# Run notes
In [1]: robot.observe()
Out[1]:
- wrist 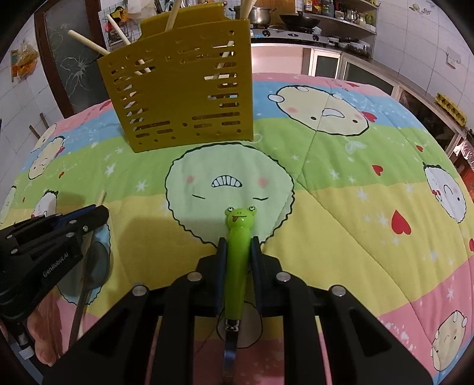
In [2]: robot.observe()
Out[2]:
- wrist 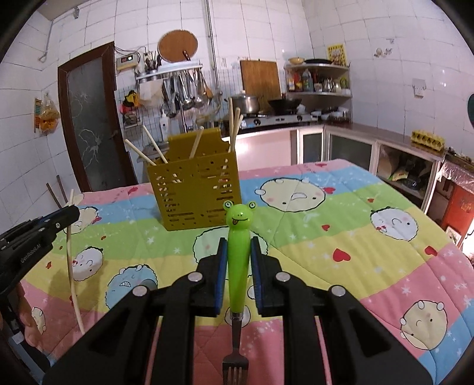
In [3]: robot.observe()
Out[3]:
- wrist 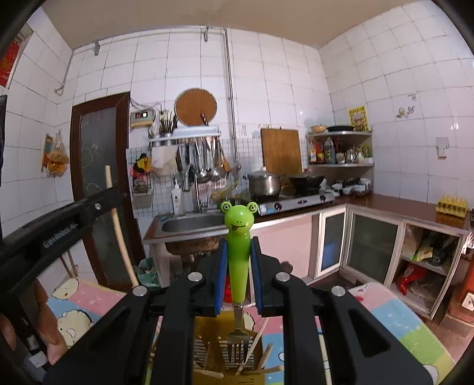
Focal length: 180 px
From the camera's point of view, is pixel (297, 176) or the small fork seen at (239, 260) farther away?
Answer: pixel (297, 176)
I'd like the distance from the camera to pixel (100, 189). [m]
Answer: 1.294
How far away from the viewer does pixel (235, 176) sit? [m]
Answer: 1.587
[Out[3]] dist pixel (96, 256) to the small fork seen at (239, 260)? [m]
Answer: 1.931
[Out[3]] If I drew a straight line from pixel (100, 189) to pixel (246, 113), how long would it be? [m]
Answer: 1.524
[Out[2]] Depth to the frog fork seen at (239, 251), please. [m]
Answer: 0.109
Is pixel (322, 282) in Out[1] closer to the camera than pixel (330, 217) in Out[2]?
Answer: Yes
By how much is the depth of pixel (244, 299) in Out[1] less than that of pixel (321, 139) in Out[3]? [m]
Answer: 1.674
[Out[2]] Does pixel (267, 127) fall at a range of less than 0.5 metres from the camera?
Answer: No
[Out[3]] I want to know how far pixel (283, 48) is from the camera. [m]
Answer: 1.646
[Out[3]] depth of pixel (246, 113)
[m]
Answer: 1.604
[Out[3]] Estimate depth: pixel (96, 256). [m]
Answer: 1.320
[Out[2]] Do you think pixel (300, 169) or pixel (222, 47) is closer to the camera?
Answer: pixel (300, 169)
